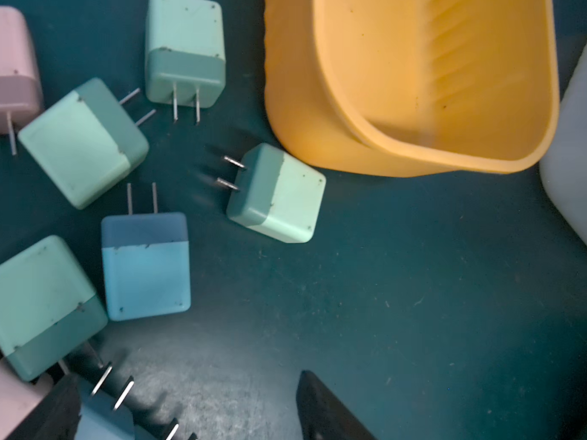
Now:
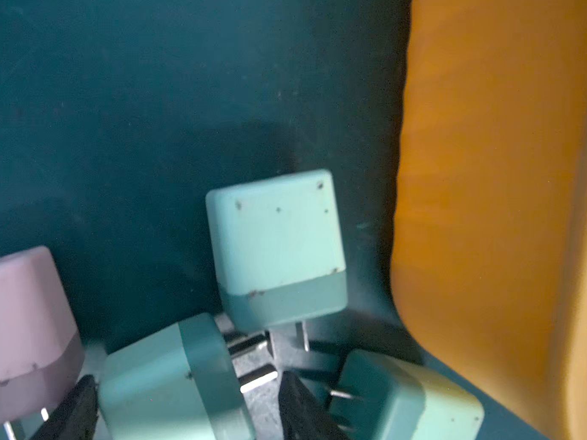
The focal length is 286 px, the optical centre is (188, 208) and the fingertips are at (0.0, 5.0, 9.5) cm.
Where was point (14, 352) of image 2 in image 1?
[4, 59]
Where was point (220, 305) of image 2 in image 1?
[144, 82]
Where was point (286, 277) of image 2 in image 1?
[186, 47]
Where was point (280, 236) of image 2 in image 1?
[184, 23]
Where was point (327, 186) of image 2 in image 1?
[217, 8]
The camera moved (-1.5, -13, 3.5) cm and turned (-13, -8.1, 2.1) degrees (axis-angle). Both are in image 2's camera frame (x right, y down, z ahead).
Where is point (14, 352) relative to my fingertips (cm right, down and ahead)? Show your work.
Match in image 1: (4, 59)
Lens distortion: small
Corrected for the turn = (4, 59) rotated by (13, 8.1, -2.1) degrees = (28, -11)
Shift in y = -11 - 352 = -363 px
Pixels from centre = -11 - 208 = -219 px
Depth = (focal length * move down - pixels from centre * move ahead) / shift = (286 * (-13) - (-219) * 3.5) / (-363) = (-3718 - (-766.5)) / (-363) = -2951.5 / (-363) = 8.1 cm
Right of the camera ≈ -5.0 cm
Down from the camera ≈ 3.8 cm
Offset = (right, down, depth) - fingertips = (-5.0, 3.8, 8.1) - (0.0, 5.0, 9.5) = (-5.0, -1.2, -1.4) cm
Is that point where the fingertips would close? maybe
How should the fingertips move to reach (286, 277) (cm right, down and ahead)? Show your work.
Match in image 1: (186, 47)
Lens distortion: small
Corrected for the turn = (186, 47) rotated by (13, 8.1, -2.1) degrees = (222, -56)
Shift in y = -56 - 277 = -333 px
Pixels from centre = -56 - 208 = -264 px
Depth = (focal length * move down - pixels from centre * move ahead) / shift = (286 * (-13) - (-264) * 3.5) / (-333) = (-3718 - (-924)) / (-333) = -2794 / (-333) = 8.4 cm
Right of the camera = (x - centre x) * depth / focal length = (286 - 188) * 8.4 / 286 = 2.9 cm
Down from the camera = (y - centre y) * depth / focal length = (277 - 208) * 8.4 / 286 = 2.0 cm
Offset = (right, down, depth) - fingertips = (2.9, 2.0, 8.4) - (0.0, 5.0, 9.5) = (2.9, -3.0, -1.1) cm
Is that point where the fingertips would close? no
